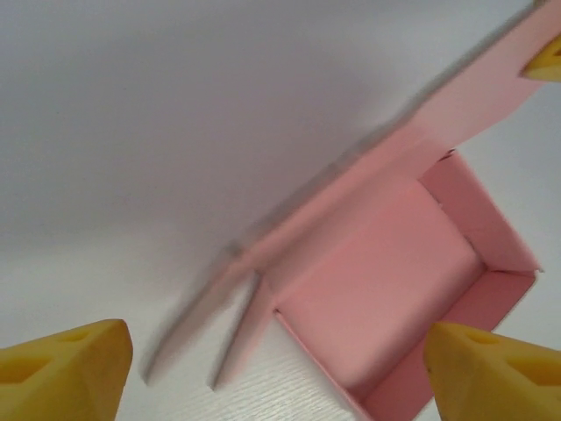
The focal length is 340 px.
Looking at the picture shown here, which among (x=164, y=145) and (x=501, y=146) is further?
(x=501, y=146)

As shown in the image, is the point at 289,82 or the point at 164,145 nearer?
the point at 164,145

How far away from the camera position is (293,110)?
0.25 metres

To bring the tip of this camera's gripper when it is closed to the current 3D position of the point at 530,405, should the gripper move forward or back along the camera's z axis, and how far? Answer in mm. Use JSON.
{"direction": "back", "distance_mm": 36}

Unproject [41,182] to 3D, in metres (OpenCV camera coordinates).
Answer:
(-0.133, -0.016, 0.191)

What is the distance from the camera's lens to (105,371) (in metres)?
0.08

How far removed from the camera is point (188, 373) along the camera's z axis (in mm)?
203

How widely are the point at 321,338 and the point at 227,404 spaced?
0.07 m

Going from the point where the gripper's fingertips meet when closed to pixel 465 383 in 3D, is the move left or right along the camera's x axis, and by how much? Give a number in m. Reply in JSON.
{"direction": "right", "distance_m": 0.040}

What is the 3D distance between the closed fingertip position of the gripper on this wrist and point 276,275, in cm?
13.4

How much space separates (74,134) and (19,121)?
0.092 ft

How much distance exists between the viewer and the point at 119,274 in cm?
19.8

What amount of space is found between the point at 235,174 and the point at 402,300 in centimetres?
15.3

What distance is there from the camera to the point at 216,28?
0.779 ft

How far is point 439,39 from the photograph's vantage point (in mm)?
306

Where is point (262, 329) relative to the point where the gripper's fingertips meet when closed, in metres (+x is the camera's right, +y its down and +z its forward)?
(-0.012, 0.042, 0.128)

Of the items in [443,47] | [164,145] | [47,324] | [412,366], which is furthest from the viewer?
[443,47]

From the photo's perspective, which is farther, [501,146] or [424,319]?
[501,146]

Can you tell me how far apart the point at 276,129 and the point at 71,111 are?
128 millimetres

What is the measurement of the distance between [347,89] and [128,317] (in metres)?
0.22

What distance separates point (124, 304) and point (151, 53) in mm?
158

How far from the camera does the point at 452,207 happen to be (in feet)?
0.87

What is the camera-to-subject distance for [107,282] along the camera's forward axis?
0.642 ft

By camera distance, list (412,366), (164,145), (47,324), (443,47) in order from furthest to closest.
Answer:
(443,47) > (412,366) > (164,145) > (47,324)

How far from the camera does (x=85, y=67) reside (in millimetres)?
207

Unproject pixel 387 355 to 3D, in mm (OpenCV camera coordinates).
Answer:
(79, 104, 245)

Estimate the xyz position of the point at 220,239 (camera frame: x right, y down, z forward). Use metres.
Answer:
(-0.036, 0.018, 0.220)
